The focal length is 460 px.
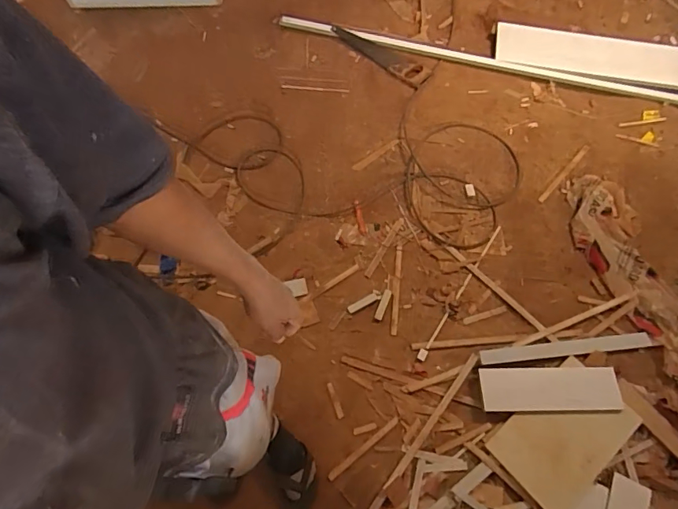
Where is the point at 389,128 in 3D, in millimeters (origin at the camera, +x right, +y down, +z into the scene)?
(171, -428, 1548)

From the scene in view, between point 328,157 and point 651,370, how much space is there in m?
1.11

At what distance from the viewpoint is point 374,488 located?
3.672ft

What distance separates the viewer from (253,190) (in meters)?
1.45

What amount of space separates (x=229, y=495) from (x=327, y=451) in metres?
0.25

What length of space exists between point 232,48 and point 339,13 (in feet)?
1.35

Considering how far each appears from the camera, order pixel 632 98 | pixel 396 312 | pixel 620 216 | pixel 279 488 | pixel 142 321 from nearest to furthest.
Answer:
pixel 142 321 < pixel 279 488 < pixel 396 312 < pixel 620 216 < pixel 632 98

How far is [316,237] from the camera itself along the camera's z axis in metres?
1.39

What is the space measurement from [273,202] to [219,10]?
853 millimetres

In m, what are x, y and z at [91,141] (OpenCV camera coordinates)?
(-0.140, -0.064, 0.258)

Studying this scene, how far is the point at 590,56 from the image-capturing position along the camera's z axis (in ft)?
5.51

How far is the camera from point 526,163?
1533 millimetres

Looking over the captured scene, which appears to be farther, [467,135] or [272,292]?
[467,135]

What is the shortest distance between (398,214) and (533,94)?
0.71 m

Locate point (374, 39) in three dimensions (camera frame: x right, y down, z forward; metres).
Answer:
(0.130, -0.788, 1.674)

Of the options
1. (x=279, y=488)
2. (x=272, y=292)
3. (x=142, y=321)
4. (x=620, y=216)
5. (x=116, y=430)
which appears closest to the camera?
(x=116, y=430)

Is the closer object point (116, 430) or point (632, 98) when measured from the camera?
point (116, 430)

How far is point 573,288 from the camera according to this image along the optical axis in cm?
134.9

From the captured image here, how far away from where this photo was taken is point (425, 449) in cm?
116.2

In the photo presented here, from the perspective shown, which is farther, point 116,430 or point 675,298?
point 675,298

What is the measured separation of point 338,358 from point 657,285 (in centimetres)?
98.0

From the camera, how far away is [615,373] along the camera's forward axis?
1207mm

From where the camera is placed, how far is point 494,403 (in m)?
1.18
